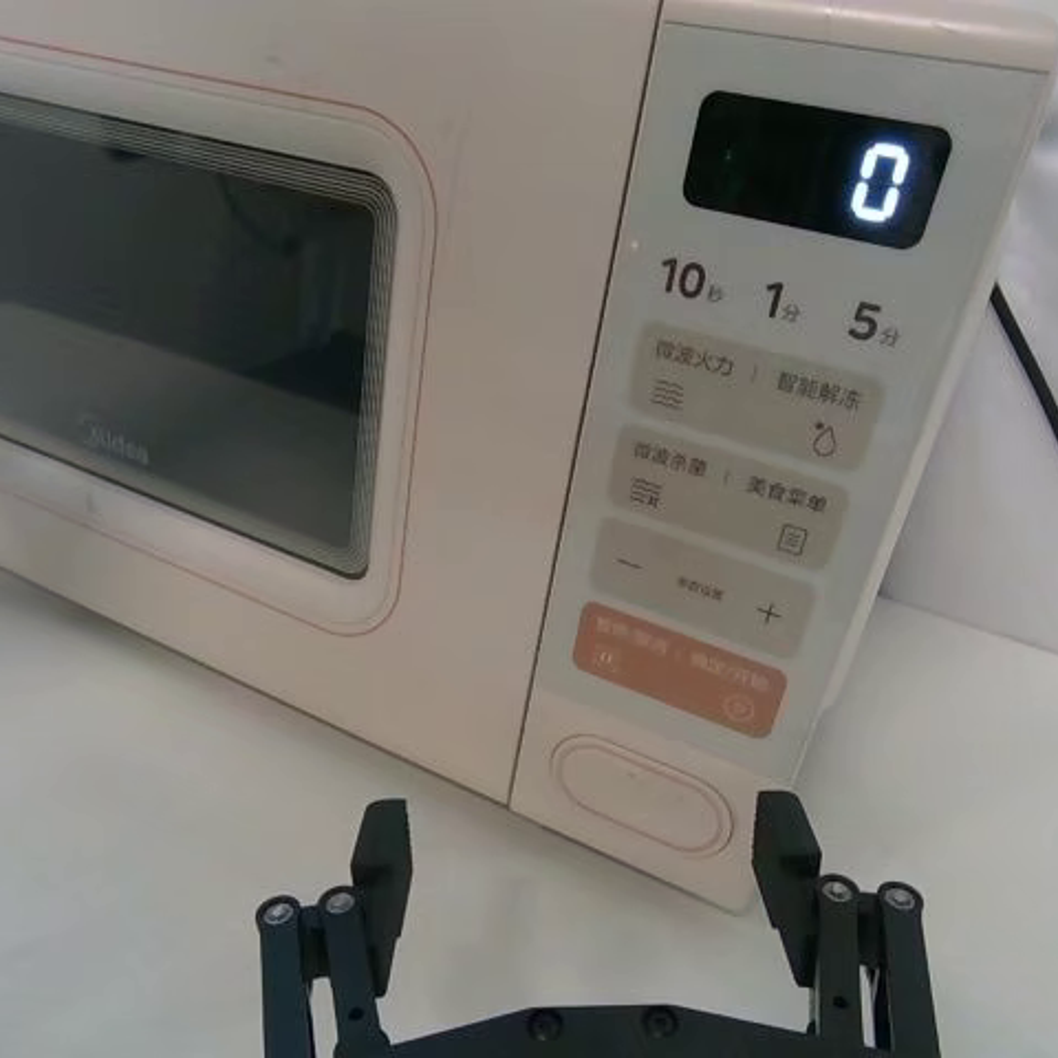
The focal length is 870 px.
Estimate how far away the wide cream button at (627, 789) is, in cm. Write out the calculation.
Real size ≈ 5.7 cm
Edges: (554, 756), (731, 836)
Size in the image = √((731 − 554)² + (836 − 756)²) = 194 px
Depth = focal length × real size / size in the image = 870 × 5.7 / 194 = 25.6 cm
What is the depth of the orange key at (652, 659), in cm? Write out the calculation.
Real size ≈ 5.9 cm
Edges: (577, 631), (779, 708)
Size in the image = √((779 − 577)² + (708 − 631)²) = 216 px
Depth = focal length × real size / size in the image = 870 × 5.9 / 216 = 23.8 cm
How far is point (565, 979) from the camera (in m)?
0.25
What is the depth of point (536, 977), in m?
0.25
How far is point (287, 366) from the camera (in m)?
0.27
